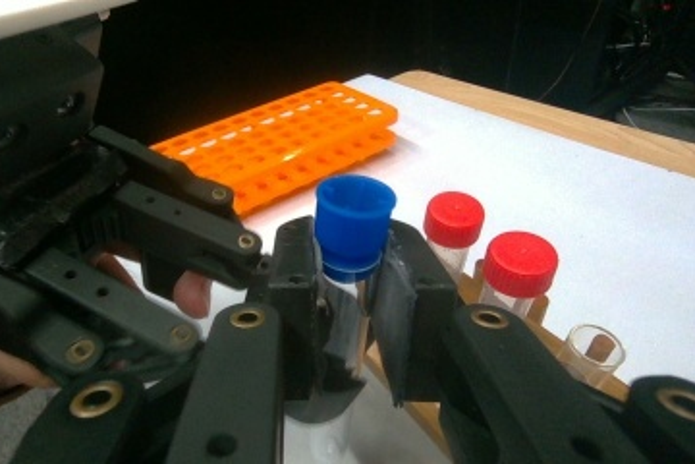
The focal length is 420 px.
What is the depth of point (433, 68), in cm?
153.2
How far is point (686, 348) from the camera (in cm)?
23.4
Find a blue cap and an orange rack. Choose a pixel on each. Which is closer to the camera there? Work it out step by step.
Blue cap: pixel (356, 198), depth ≈ 7.6 cm
Orange rack: pixel (298, 140), depth ≈ 39.7 cm
Compare the depths: 7.6 < 39.7
Closer: blue cap
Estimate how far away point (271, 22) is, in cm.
114.9
